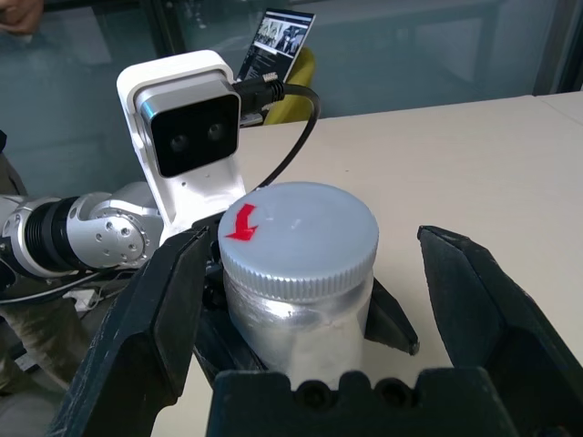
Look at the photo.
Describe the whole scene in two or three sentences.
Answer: Black gripper fingers surround a clear jar with a grey lid that has a red curved arrow on it. Behind the jar is another robot arm with a camera in a white mount and a black cable plugged into it. A pale table stretches across the right side, with a screen, something yellow and glass panels in the background.
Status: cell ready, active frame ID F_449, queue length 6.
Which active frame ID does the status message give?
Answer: The active frame ID is F_449.
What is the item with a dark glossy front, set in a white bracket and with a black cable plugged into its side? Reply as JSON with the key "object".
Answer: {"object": "camera"}
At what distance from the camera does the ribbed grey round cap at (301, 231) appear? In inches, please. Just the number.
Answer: 4.8
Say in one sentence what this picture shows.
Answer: A lidded jar sits between black gripper fingers, with a second robot arm carrying a camera behind it and a pale table alongside.
